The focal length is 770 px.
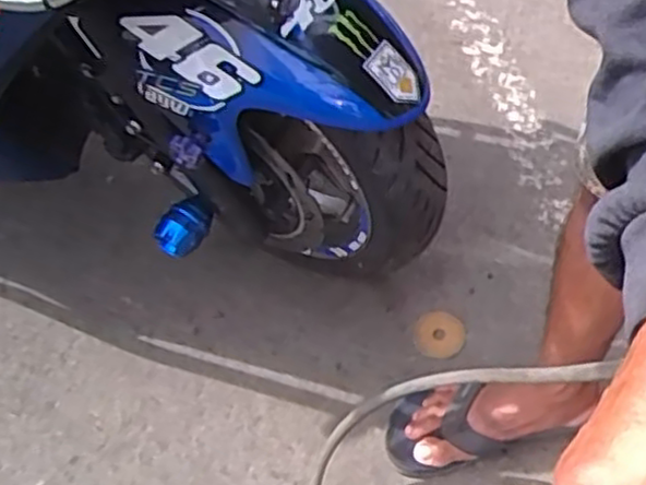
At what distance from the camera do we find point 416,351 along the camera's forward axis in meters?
0.995

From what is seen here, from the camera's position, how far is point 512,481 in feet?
2.883

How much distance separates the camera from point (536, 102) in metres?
1.292

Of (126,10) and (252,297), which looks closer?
(126,10)

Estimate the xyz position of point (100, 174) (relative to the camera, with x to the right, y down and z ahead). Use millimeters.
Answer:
(-345, -106, 1216)

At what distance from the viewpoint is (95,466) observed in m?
0.909

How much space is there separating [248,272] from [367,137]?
0.412m

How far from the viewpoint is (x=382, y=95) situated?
71.0cm

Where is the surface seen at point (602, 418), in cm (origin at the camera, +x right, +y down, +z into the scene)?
(9.8, 6.1, 26.6)

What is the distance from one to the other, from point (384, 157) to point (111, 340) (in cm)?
48.1

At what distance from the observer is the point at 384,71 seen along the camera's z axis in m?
0.696

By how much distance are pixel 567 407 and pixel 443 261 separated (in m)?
0.293

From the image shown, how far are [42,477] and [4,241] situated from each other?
0.406 metres

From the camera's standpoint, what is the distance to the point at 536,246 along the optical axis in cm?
109.8

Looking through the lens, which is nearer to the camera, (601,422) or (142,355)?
(601,422)

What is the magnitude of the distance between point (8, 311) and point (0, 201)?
0.226 metres

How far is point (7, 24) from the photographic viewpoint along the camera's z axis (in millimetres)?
638

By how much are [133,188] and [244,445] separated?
53.6 centimetres

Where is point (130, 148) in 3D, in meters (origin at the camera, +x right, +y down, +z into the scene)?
(-0.221, -0.109, 0.901)

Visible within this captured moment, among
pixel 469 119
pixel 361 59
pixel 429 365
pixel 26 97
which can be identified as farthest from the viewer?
pixel 469 119

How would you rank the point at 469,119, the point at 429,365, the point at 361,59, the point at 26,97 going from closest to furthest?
the point at 361,59
the point at 26,97
the point at 429,365
the point at 469,119

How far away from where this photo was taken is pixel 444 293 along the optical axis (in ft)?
3.426

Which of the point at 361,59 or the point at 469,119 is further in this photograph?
the point at 469,119
